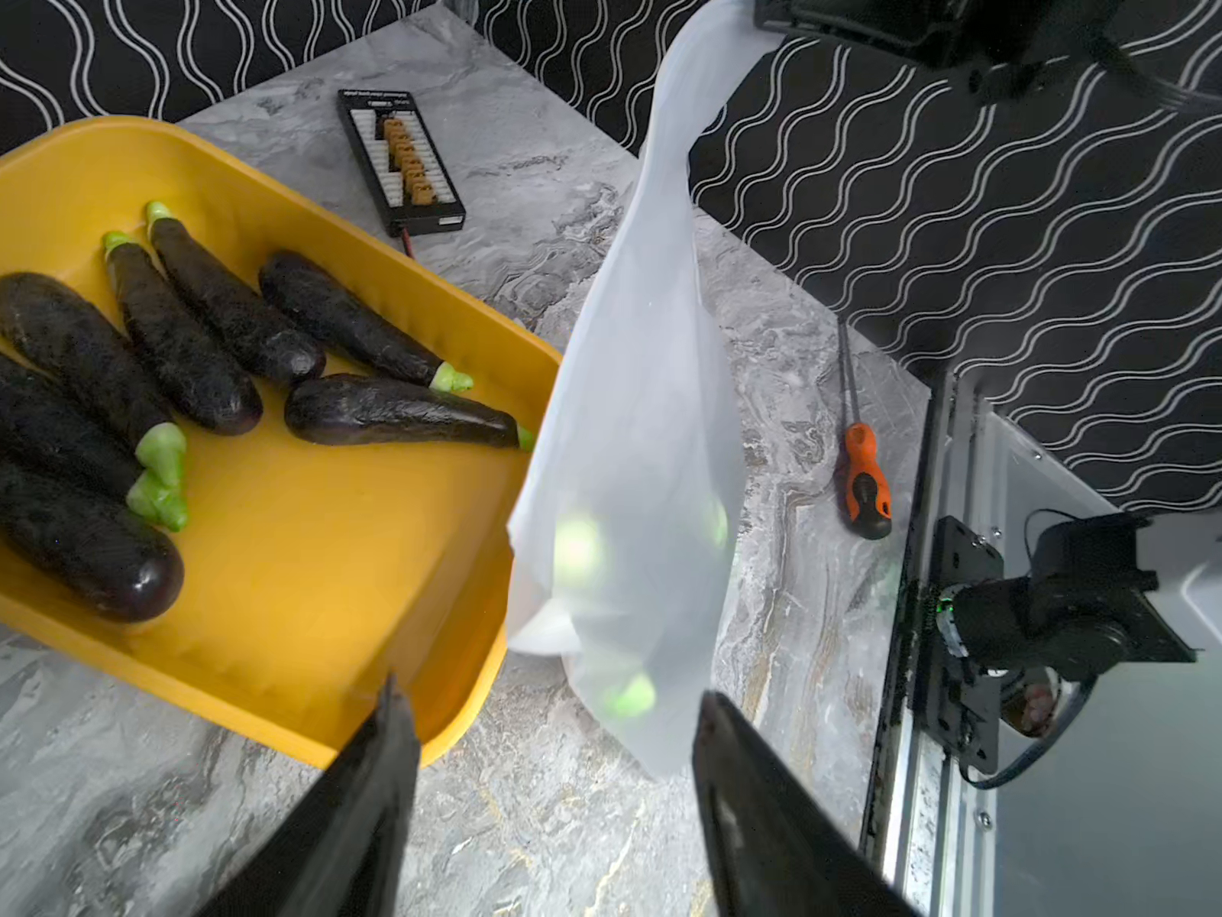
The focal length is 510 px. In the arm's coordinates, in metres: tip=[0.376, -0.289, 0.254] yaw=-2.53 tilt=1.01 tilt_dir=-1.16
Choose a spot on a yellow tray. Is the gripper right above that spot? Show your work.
Yellow tray: at (312, 571)
Spot straight below the gripper: (446, 732)
Gap right in the image ~ -0.079 m
Gap up in the image ~ 0.080 m
Image right, in the arm's axes = (cos(yaw), sin(yaw)) = (cos(-2.53), sin(-2.53)) = (-0.819, -0.574)
Image up, in the arm's axes = (-sin(yaw), cos(yaw)) = (0.574, -0.819)
Move = gap right * image right + gap up * image up = -0.079 * (-0.819, -0.574) + 0.080 * (0.574, -0.819) = (0.111, -0.020) m
Target = tip + move = (0.376, -0.289) + (0.111, -0.020) = (0.487, -0.309) m
Distance to move = sqrt(0.111**2 + (-0.020)**2) = 0.113 m
Lined up (within 0.02 m)? 0.113 >= 0.02, so no
